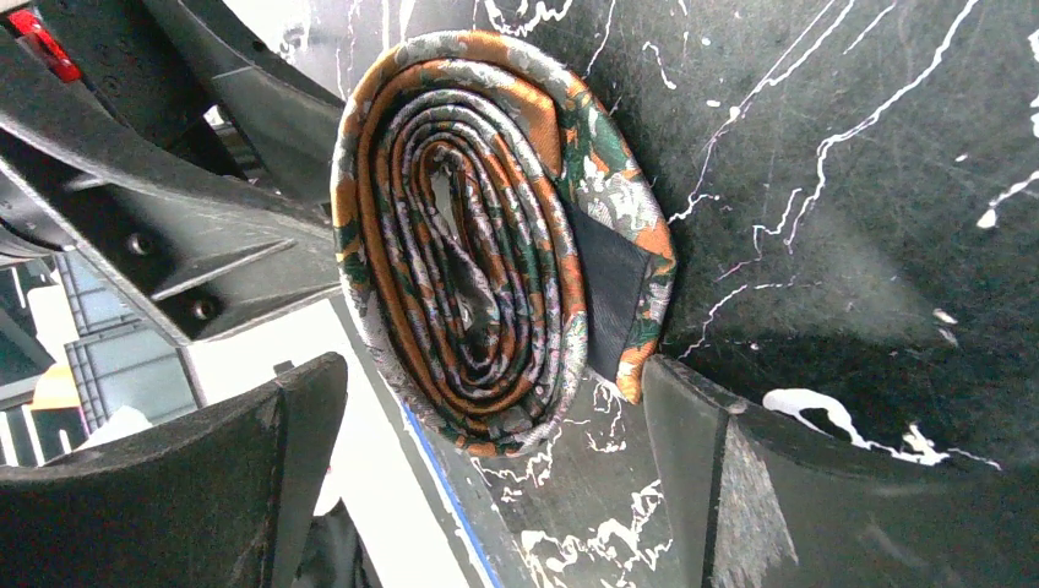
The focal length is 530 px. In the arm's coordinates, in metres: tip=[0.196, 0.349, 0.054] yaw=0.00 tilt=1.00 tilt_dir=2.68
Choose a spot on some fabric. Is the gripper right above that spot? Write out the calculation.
Fabric: at (471, 110)
Where the gripper would land: (541, 342)
Offset right in the picture ≈ -0.023 m
Offset up in the picture ≈ 0.063 m
Picture right, in the arm's axes = (cos(yaw), sin(yaw)) = (cos(0.00), sin(0.00)) = (1.000, 0.000)
Picture up, in the arm's axes = (-sin(yaw), cos(yaw)) = (0.000, 1.000)
Move = offset right × picture right + offset up × picture up = -0.023 × (1.000, 0.000) + 0.063 × (0.000, 1.000) = (-0.023, 0.063) m
New position = tip + move = (0.196, 0.349) + (-0.023, 0.063) = (0.173, 0.412) m
Length of the move = √((-0.023)² + 0.063²) = 0.067 m
Lined up (within 0.02 m)? 0.067 ≥ 0.02, so no
